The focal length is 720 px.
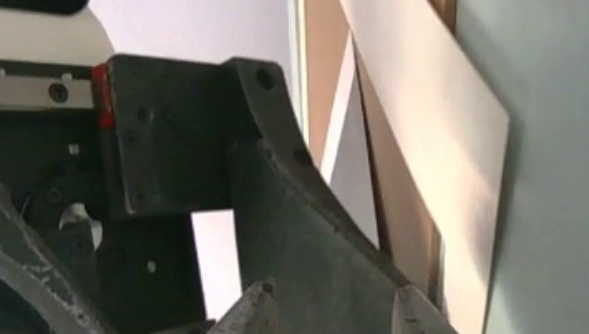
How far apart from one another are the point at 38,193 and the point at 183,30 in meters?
0.423

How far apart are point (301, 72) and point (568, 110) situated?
35.3 centimetres

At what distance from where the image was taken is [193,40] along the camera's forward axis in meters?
0.625

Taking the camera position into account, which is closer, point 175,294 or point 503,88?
point 503,88

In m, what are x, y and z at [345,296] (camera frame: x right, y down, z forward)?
(0.015, 0.037, 0.202)

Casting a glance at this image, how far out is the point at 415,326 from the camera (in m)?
0.112

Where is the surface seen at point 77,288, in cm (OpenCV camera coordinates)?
(-4.2, 2.4, 14.1)

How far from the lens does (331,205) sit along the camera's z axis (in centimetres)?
21.2

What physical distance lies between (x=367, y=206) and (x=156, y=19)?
0.406m

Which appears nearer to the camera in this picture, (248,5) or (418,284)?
(418,284)

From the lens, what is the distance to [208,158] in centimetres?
24.0

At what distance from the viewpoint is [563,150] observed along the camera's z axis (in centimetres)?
10.3

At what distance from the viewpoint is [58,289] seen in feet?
0.448

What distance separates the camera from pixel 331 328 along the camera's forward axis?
20.7cm

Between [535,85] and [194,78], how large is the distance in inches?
5.95

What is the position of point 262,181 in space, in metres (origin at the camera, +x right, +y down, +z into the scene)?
(-0.009, 0.005, 0.226)

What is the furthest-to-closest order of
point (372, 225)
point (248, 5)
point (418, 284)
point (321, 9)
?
point (248, 5)
point (321, 9)
point (372, 225)
point (418, 284)

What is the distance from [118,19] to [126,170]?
0.419 metres

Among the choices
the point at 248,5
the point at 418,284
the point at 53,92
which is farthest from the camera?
the point at 248,5

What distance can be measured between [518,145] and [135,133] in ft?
0.446

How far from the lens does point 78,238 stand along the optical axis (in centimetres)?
20.9

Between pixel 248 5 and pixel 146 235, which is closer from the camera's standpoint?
pixel 146 235

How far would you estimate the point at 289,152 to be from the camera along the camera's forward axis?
229 millimetres
